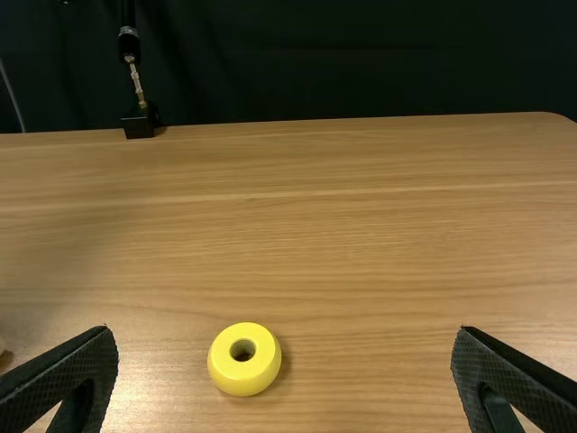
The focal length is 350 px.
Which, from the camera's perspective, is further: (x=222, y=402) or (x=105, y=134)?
(x=105, y=134)

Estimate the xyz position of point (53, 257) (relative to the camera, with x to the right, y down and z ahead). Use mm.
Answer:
(-227, 39, 344)

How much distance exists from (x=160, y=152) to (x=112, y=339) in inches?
18.42

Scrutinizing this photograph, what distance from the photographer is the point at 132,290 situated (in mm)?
305

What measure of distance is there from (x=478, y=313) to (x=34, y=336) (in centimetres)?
34.7

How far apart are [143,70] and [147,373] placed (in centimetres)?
61.6

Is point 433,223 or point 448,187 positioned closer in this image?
point 433,223

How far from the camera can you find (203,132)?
0.58m

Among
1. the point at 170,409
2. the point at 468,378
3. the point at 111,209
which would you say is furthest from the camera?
the point at 111,209

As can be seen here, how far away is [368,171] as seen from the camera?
454mm

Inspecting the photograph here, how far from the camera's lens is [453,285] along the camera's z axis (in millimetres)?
295

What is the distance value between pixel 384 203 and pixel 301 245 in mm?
118

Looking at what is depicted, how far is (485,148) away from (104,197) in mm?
519

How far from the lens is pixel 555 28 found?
59.6 cm

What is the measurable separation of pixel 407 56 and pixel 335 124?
20.2cm

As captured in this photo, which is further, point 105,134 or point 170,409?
point 105,134

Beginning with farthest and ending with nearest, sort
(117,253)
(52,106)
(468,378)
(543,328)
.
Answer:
(52,106), (117,253), (543,328), (468,378)

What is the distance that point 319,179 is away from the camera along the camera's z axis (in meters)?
0.44

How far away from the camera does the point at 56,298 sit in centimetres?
30.1

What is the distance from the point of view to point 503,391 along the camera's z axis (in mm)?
72

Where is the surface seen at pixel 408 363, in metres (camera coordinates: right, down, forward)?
(0.087, 0.101, 0.241)

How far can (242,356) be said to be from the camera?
239mm

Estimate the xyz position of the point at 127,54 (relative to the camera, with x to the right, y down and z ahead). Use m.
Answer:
(-0.243, -0.256, 0.543)
